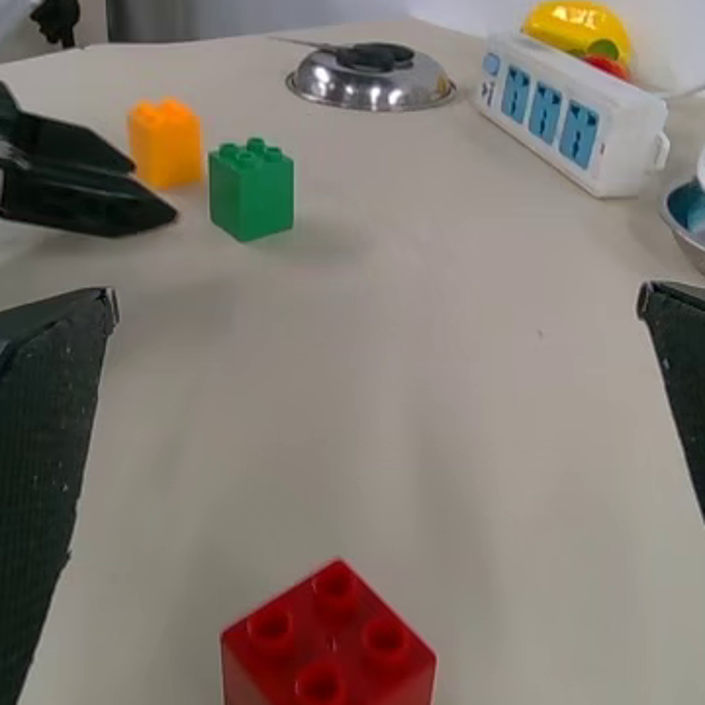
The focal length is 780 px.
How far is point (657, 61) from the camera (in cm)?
67.8
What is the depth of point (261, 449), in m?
0.256
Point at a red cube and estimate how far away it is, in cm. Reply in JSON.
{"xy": [329, 662], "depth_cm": 14.6}
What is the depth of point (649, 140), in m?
0.439
